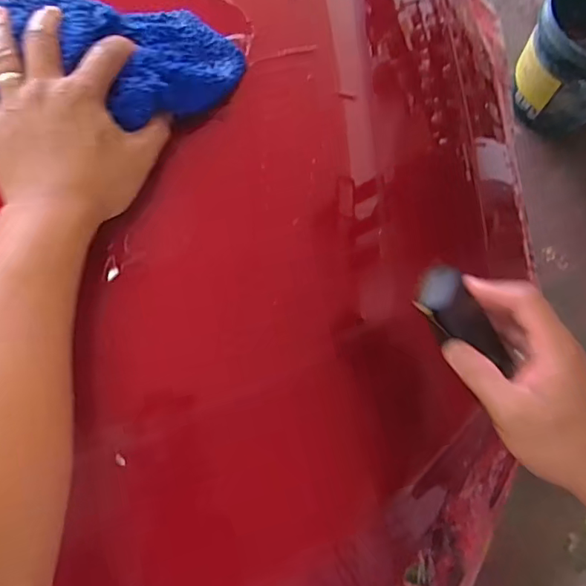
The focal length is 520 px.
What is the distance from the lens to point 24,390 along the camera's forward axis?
27.7 cm

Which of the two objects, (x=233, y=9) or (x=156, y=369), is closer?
(x=233, y=9)

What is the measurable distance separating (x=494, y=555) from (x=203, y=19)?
4.254ft

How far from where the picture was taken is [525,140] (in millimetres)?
1547

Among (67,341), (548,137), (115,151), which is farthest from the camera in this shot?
(548,137)

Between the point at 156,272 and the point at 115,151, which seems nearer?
the point at 115,151

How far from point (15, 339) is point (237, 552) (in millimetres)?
459

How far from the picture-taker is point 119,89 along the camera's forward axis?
1.296ft

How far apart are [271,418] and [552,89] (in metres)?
1.25

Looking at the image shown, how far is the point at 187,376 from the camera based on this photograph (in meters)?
0.69

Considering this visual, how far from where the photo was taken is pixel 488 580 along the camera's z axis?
4.050ft

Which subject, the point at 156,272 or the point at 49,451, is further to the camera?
the point at 156,272

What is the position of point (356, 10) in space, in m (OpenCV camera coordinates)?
(0.106, -0.467, 0.849)

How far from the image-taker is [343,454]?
24.75 inches

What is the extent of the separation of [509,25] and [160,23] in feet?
6.00

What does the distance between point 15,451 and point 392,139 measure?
707 millimetres

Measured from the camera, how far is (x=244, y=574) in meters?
0.61

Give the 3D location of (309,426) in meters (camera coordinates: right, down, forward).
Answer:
(0.021, 0.169, 0.654)

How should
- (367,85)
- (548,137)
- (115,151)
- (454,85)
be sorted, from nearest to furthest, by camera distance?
1. (115,151)
2. (454,85)
3. (367,85)
4. (548,137)

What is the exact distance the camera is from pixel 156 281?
26.95 inches

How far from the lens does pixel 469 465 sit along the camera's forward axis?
1.636 feet

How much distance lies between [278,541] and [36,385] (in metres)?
0.44

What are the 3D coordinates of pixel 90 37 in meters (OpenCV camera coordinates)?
(-0.155, -0.196, 0.400)
